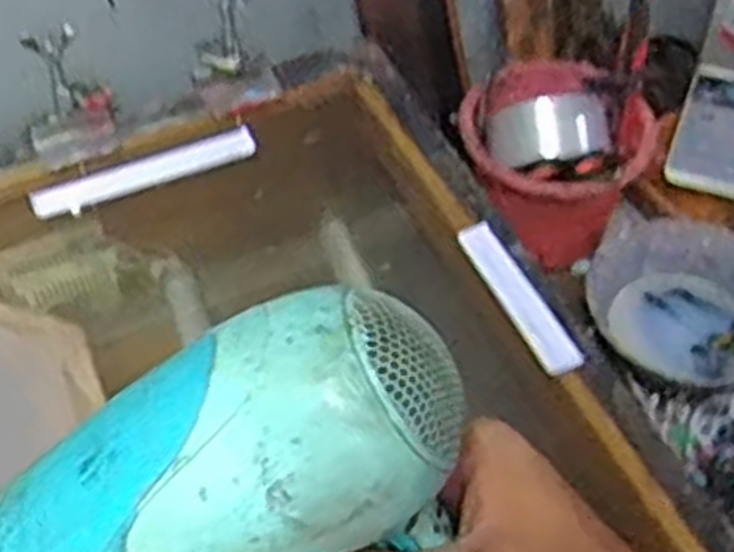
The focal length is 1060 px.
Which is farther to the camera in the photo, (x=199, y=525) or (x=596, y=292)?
(x=596, y=292)

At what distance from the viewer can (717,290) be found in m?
0.837

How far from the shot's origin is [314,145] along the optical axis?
34.87 inches

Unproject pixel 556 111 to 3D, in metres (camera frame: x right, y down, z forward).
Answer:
(0.148, -0.128, 0.824)

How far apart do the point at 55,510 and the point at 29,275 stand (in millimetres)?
562

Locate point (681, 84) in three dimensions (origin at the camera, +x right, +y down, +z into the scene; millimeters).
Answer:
(275, -167, 925)

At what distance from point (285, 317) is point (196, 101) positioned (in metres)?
0.583

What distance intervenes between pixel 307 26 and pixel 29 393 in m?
0.467

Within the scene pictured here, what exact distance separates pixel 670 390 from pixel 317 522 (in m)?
0.587

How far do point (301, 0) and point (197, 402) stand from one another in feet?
2.287

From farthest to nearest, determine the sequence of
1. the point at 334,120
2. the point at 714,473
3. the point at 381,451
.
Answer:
the point at 334,120
the point at 714,473
the point at 381,451

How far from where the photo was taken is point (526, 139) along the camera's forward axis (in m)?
0.860

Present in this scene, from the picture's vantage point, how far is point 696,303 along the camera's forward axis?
84.5 centimetres

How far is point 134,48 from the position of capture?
0.887 m

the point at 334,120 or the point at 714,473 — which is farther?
the point at 334,120

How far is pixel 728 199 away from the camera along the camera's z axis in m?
0.881

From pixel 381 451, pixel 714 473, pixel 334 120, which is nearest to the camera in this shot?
pixel 381 451

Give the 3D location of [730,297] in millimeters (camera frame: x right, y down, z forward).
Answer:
(285, 17, 829)

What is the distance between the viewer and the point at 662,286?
0.855m

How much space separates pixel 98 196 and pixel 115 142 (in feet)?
0.174

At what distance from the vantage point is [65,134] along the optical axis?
78.1cm

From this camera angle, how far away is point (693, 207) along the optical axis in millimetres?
897
